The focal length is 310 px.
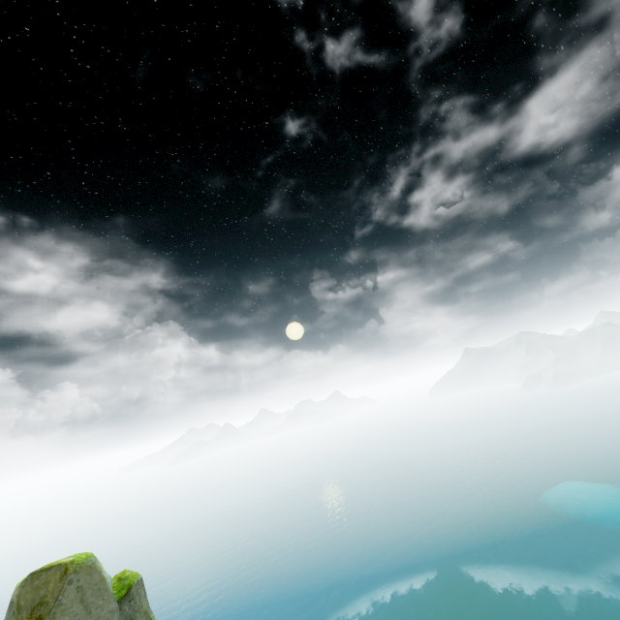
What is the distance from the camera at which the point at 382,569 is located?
73500 millimetres

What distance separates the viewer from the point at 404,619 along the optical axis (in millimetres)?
60344

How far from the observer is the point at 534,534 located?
7581 centimetres

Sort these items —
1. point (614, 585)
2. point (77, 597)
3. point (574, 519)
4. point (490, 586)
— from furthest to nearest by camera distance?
point (574, 519), point (490, 586), point (614, 585), point (77, 597)

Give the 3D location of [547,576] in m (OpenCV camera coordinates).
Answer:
(46.22, 51.87, 60.25)

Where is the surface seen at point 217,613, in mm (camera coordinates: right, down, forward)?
(-22886, 75130, 76688)

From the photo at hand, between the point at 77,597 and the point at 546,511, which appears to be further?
the point at 546,511

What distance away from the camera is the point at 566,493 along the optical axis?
75750 millimetres

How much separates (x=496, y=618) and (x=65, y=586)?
76.0m

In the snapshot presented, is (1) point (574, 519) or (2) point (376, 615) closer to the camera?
(2) point (376, 615)

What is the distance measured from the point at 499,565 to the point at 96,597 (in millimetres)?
88953

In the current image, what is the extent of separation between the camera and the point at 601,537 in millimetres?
62781

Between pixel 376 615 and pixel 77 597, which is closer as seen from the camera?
pixel 77 597

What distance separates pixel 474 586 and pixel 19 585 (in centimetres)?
8423

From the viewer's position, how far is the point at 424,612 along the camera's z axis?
59.8 m

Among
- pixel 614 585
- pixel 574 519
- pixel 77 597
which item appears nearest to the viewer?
pixel 77 597

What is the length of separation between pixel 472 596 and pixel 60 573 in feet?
263

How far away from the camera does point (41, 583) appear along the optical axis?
905cm

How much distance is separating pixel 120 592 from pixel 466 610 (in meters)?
74.8

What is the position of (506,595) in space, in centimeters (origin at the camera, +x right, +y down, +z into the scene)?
(3783, 5502, 5978)

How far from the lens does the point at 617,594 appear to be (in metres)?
53.6

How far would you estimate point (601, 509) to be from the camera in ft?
220

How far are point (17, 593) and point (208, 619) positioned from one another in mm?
95922
